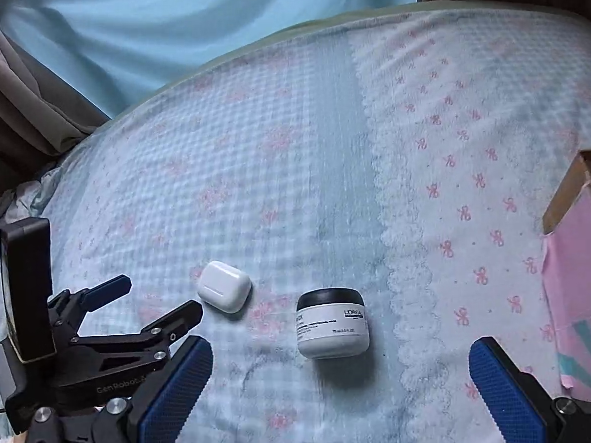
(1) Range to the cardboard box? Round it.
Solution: 16 centimeters.
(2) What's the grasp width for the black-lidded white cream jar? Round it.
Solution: 5 centimeters.
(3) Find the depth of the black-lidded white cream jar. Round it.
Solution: 21 centimeters.
